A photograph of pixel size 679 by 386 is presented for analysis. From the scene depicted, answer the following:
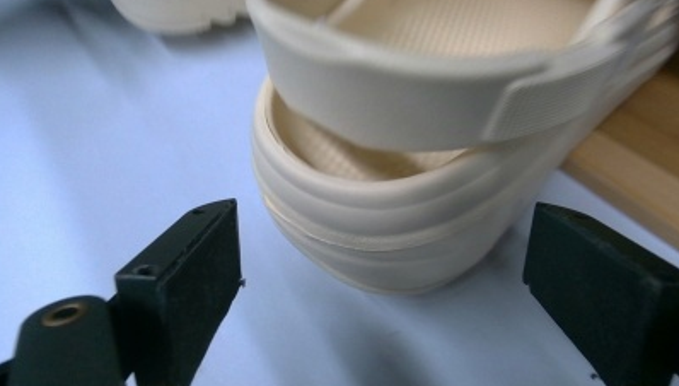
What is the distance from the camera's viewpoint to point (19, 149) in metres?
0.22

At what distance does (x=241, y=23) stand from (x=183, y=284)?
226 mm

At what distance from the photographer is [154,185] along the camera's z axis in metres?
0.19

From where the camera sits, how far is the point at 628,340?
65mm

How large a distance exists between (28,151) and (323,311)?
0.668 feet

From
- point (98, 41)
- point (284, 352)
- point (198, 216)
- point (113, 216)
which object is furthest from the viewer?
point (98, 41)

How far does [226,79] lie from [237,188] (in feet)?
0.26

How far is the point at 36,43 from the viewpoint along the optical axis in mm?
275

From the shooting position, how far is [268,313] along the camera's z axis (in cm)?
14.7

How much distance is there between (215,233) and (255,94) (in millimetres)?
147

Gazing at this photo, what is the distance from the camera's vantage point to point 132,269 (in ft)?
0.21

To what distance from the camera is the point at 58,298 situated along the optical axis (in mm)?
166

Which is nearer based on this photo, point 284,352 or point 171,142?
point 284,352

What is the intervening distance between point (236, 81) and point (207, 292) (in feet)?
0.56

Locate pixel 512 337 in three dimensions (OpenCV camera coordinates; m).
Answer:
(0.061, 0.051, 0.129)

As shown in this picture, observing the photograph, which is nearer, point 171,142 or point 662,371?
point 662,371

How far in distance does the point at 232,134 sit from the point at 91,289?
0.10 m

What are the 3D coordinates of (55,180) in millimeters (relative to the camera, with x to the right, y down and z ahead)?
(-155, -7, 203)

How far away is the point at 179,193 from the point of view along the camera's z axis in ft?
0.61

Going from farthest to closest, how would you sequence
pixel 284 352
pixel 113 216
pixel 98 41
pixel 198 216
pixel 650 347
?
pixel 98 41 → pixel 113 216 → pixel 284 352 → pixel 198 216 → pixel 650 347

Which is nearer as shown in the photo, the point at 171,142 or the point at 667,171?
the point at 667,171

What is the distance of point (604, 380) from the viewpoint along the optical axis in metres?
0.07

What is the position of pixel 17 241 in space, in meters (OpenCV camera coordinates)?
(-0.160, 0.024, 0.186)
